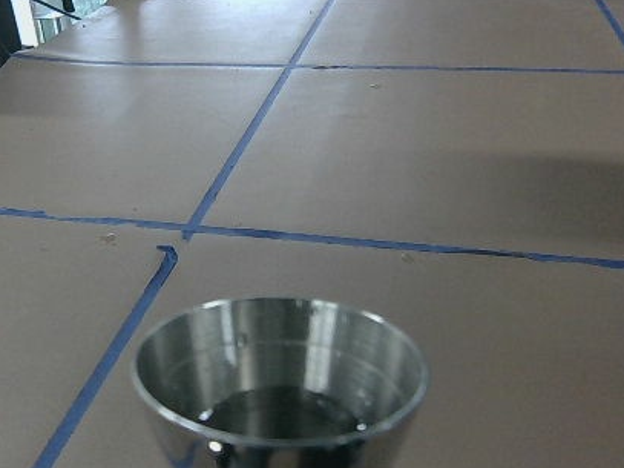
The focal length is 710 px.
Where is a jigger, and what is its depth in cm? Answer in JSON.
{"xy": [281, 399], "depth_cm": 19.8}
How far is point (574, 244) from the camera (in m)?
0.506
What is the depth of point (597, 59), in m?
0.829
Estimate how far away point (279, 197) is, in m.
0.602
